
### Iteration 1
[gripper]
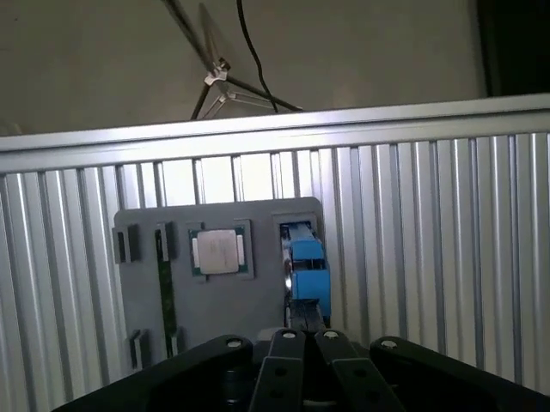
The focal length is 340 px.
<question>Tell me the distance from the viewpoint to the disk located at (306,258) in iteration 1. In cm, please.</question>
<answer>20</answer>

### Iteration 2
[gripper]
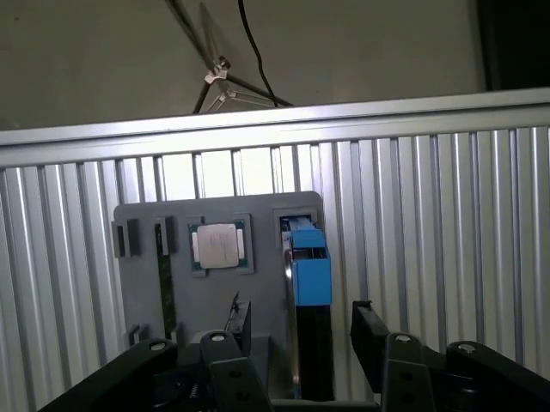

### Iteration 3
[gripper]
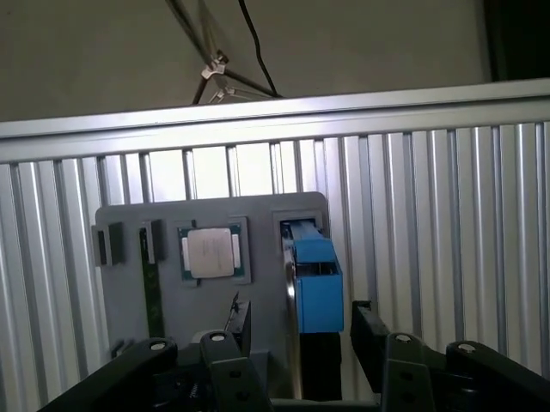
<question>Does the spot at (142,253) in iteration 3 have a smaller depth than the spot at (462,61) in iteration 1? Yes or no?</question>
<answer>Yes.</answer>
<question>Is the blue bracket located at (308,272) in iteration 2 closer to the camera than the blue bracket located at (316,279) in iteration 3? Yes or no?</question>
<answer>No.</answer>
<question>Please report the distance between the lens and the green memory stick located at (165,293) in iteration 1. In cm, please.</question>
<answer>33</answer>
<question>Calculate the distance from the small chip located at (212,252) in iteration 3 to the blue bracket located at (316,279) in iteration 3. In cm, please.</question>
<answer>15</answer>
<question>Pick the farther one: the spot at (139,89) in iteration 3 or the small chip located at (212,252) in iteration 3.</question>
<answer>spot at (139,89) in iteration 3</answer>
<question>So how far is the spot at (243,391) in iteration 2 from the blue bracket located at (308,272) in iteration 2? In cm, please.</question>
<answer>11</answer>
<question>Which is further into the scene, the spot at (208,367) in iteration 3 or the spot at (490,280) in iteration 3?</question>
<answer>spot at (490,280) in iteration 3</answer>
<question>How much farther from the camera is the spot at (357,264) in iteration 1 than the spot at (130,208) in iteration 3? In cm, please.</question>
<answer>5</answer>
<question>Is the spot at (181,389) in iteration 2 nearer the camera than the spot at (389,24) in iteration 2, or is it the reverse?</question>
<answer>spot at (181,389) in iteration 2</answer>
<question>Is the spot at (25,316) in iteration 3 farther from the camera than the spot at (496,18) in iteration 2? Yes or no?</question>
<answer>No.</answer>
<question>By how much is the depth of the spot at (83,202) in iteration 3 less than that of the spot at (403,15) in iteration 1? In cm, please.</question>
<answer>80</answer>
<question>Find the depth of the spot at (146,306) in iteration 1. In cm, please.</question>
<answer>34</answer>
